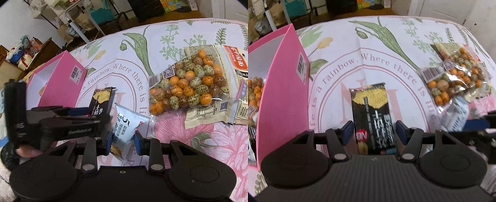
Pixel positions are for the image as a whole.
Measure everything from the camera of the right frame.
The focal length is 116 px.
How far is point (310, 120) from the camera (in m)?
0.163
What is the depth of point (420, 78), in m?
0.208
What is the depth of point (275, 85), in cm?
8.6
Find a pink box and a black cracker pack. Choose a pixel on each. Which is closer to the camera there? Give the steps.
Pink box: pixel (283, 96), depth ≈ 10.2 cm
Black cracker pack: pixel (372, 115), depth ≈ 14.9 cm
Depths: 10.2 < 14.9
Answer: pink box
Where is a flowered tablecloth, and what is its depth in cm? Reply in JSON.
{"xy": [375, 51], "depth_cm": 23.2}
